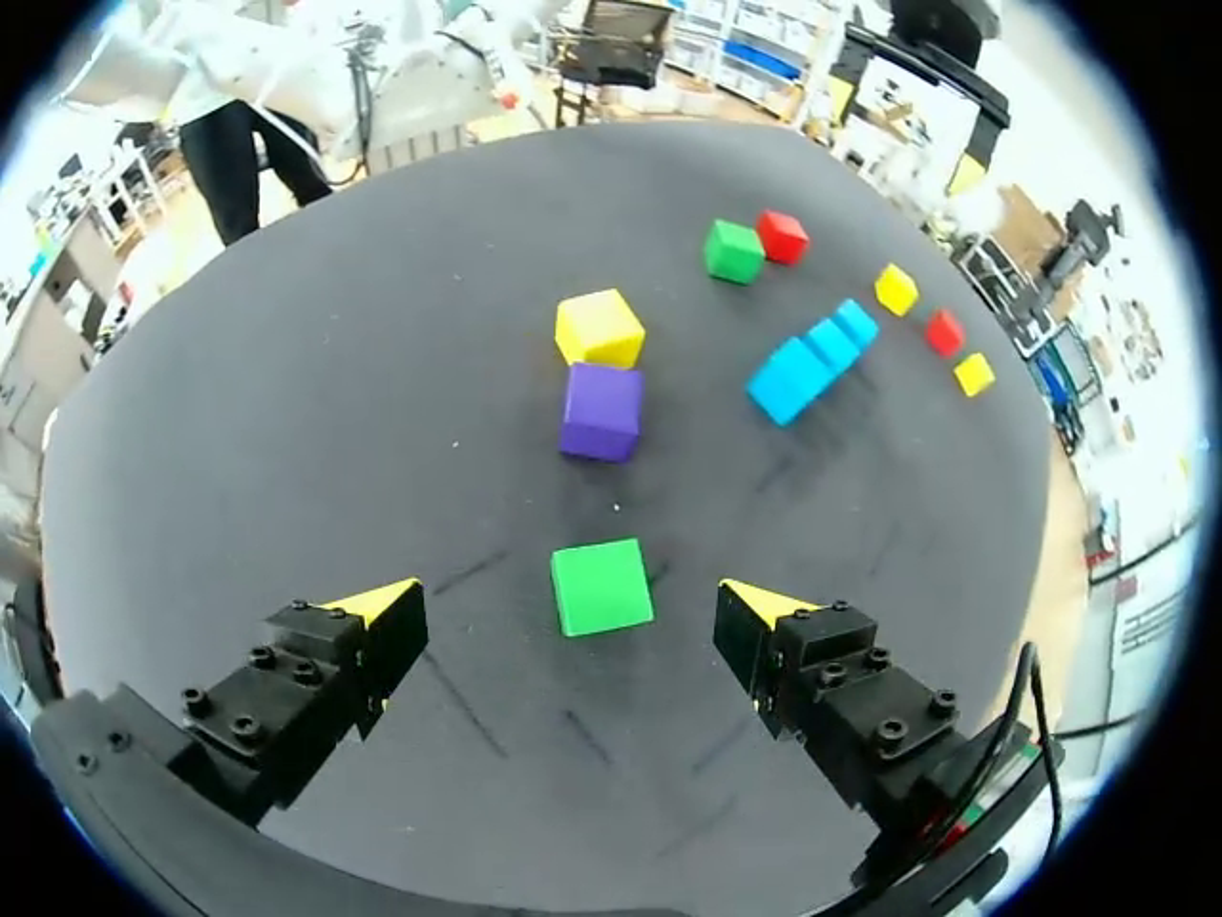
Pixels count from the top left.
Operator: How wide do my fingers need to spread to hold the purple cube at (600, 428)? Round it.
Robot: 0.03 m.
Operator: Can you estimate how far the green cube at (600, 581) is from the purple cube at (600, 428)?
[a] 0.11 m [b] 0.06 m
Robot: [b] 0.06 m
Operator: If you stretched a string from the yellow cube at (600, 329) straight to the red cube at (783, 237), how long would it be?
[a] 0.05 m [b] 0.39 m [c] 0.09 m [d] 0.19 m
Robot: [d] 0.19 m
Operator: Pick the farther one: the red cube at (783, 237) or the yellow cube at (600, 329).
[a] the yellow cube [b] the red cube
Robot: [b] the red cube
Operator: whats closer to the camera the green cube at (600, 581) or the purple cube at (600, 428)
[a] the green cube [b] the purple cube
Robot: [a] the green cube
